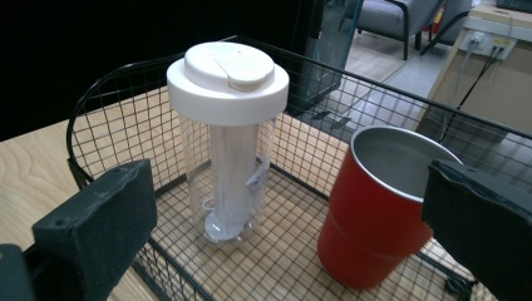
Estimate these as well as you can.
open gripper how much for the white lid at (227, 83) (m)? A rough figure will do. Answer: 0.08 meters
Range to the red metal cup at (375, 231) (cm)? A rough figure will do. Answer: 19 centimeters
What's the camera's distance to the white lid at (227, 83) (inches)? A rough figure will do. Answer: 6 inches
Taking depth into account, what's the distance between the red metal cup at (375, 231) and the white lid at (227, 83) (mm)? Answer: 139 millimeters
